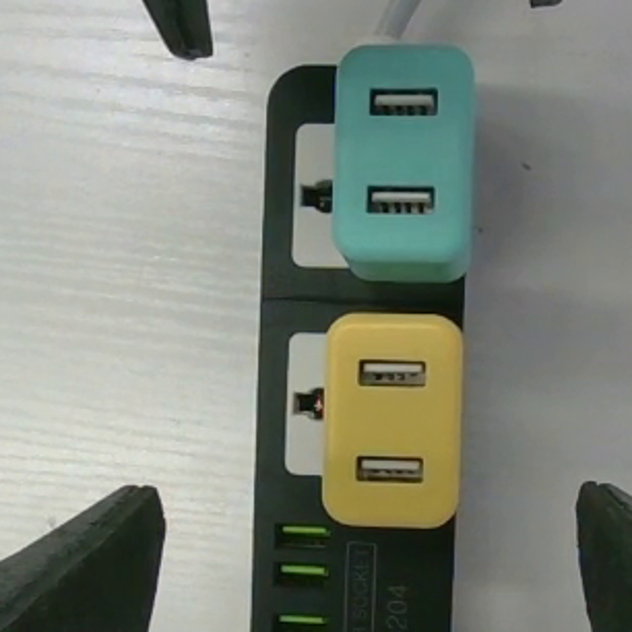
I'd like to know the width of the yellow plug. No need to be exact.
1 inch.

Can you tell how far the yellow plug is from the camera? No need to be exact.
7 inches.

